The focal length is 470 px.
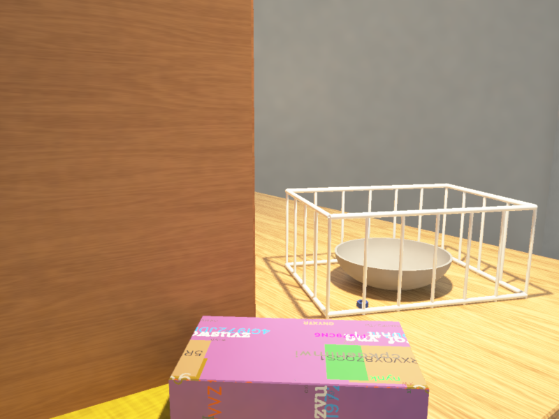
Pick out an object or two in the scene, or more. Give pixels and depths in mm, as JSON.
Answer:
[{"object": "bowl", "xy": [389, 259], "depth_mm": 721}, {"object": "box", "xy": [297, 371], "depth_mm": 312}]

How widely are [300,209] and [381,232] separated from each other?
293 mm

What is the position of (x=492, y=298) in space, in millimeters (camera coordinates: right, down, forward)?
(270, 113, 590)

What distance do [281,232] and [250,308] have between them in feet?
1.667

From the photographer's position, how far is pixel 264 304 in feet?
1.906

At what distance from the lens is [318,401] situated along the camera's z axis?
0.981 ft

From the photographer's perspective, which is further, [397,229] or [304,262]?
[397,229]

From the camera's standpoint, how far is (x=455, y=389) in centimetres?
40.1

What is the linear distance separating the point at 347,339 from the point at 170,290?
153 mm

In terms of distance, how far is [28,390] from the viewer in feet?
1.143

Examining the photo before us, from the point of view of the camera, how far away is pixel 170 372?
1.335 ft

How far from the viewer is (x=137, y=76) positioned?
0.351 m

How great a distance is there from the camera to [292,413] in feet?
0.990

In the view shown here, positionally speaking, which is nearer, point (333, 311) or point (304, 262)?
point (333, 311)

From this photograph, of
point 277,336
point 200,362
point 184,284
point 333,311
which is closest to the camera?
point 200,362

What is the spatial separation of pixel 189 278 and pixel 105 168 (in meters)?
0.117

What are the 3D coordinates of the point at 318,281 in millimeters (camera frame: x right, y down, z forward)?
(57, 103, 666)

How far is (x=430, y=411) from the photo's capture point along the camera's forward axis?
14.59 inches
